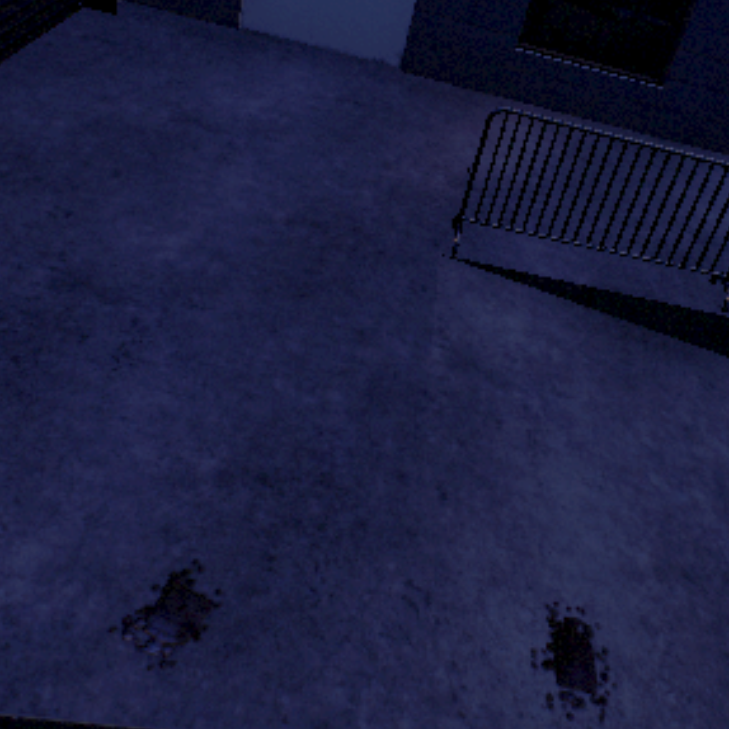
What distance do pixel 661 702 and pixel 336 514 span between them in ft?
4.92

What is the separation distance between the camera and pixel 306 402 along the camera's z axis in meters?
4.04

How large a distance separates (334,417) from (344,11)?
4.73 m

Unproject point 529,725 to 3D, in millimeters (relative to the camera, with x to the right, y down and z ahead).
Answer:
(622, 1264, 3129)

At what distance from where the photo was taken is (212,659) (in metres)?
3.10

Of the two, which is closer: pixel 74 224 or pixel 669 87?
pixel 74 224

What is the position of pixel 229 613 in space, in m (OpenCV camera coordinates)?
(-0.43, 0.84, 3.22)

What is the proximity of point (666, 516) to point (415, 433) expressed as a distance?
137 cm

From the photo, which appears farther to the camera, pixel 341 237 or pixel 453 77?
pixel 453 77

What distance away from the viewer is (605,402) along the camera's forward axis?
4.63 m

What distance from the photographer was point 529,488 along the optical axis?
3.96m

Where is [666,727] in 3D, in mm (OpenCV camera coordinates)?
(1193, 1386, 3280)

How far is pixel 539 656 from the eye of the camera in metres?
3.34

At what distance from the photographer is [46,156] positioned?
522 centimetres

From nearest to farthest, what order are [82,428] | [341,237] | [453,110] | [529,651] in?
[529,651], [82,428], [341,237], [453,110]

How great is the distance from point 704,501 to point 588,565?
0.99 meters

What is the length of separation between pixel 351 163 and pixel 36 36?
2624 mm

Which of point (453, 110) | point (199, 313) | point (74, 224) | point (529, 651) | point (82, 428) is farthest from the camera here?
point (453, 110)

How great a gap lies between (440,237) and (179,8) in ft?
12.4

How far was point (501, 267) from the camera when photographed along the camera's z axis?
5.21 meters

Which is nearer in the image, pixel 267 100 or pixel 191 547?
pixel 191 547

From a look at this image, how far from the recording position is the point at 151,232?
15.8ft

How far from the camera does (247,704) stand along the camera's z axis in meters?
3.00
